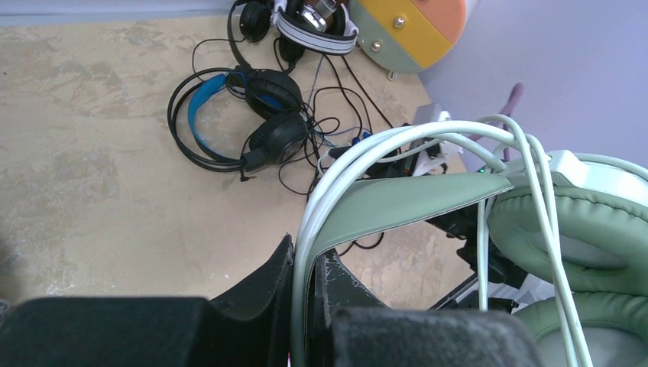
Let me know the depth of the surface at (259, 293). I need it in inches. ~3.2 inches.
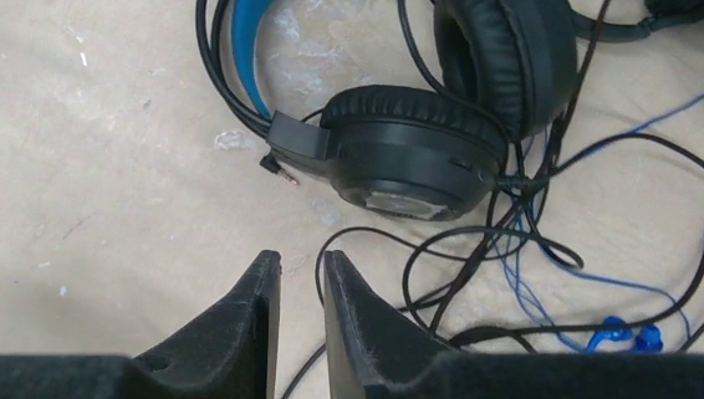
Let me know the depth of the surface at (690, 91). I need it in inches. ~15.3 inches.
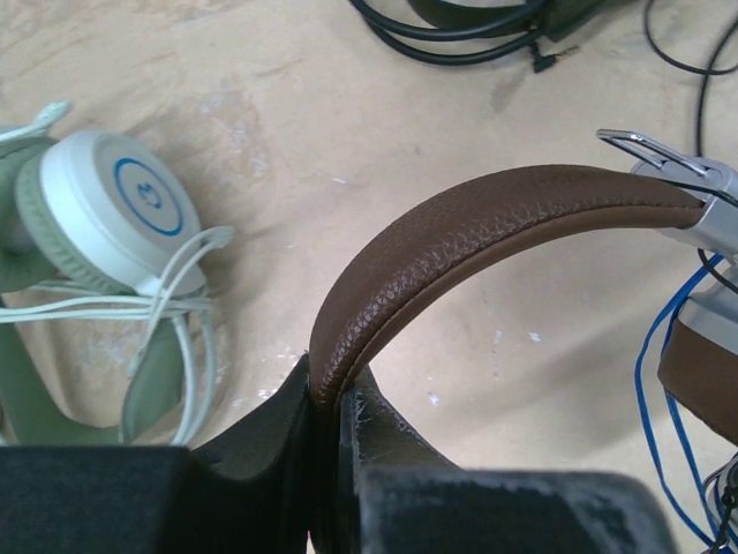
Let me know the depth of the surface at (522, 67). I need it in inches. ~12.1 inches.
